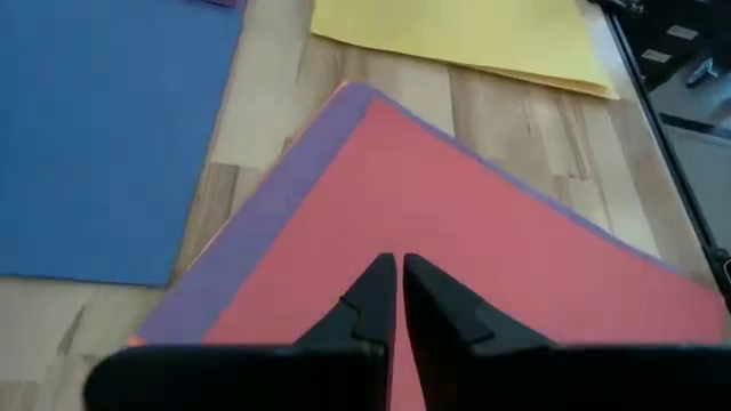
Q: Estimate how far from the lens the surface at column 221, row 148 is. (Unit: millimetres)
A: Roughly 247 millimetres
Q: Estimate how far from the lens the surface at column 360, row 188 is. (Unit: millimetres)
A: Roughly 257 millimetres
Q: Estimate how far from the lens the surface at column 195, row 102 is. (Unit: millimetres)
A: Roughly 259 millimetres
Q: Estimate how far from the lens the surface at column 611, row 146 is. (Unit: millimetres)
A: Roughly 347 millimetres
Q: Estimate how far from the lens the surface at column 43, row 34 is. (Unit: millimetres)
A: Roughly 254 millimetres
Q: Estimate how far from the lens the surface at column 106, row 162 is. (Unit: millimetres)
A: Roughly 222 millimetres
